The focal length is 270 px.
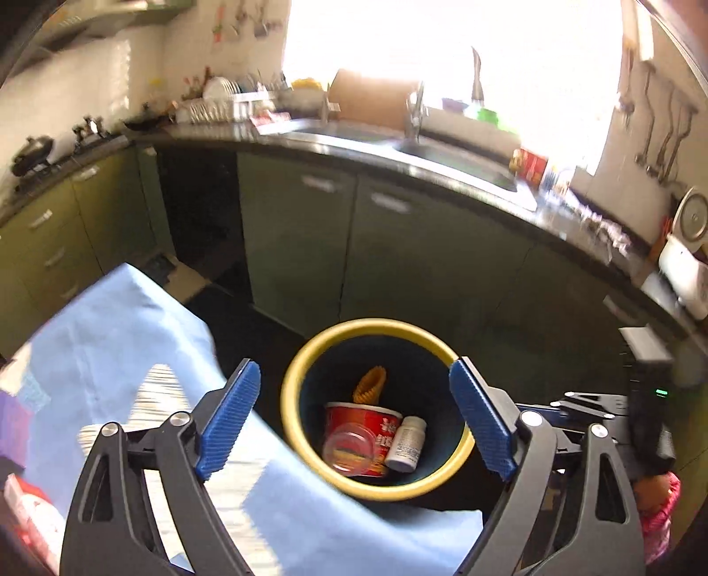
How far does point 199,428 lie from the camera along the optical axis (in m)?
0.065

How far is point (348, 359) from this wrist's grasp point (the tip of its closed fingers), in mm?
260

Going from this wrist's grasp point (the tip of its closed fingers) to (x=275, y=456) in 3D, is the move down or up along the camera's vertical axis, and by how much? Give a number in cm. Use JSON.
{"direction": "down", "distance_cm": 10.2}

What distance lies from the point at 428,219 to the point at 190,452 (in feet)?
1.909

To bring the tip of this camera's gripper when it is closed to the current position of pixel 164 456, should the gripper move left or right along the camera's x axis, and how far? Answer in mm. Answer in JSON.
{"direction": "left", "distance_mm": 50}

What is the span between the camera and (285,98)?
3.348 ft

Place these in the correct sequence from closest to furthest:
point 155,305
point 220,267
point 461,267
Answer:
point 155,305 → point 461,267 → point 220,267

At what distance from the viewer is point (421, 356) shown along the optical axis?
1.267ft

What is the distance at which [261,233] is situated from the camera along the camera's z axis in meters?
0.844

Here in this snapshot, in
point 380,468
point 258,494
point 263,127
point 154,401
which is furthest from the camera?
point 263,127

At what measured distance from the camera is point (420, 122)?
30.72 inches

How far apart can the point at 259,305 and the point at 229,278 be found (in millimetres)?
188

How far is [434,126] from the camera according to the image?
870 mm

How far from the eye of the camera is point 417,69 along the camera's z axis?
786mm

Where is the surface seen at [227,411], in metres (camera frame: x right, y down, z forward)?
(-0.042, 0.040, 0.078)

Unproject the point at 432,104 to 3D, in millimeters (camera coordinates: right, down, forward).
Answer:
(310, -723, 832)

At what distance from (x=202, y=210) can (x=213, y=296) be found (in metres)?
0.462

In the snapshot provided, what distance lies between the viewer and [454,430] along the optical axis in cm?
30.4

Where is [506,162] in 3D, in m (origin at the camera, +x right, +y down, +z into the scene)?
(0.584, -0.487, 0.820)

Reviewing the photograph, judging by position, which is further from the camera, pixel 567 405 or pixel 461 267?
pixel 461 267

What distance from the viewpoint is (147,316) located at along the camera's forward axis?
0.261 m

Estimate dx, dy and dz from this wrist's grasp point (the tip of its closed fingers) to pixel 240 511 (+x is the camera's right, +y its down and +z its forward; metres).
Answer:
(-0.087, 0.136, 0.017)

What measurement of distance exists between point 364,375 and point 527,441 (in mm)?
375

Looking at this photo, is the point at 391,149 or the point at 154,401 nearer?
the point at 154,401

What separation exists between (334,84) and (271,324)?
3.525 feet

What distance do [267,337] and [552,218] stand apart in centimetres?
106.9

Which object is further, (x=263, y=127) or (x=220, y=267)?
(x=220, y=267)
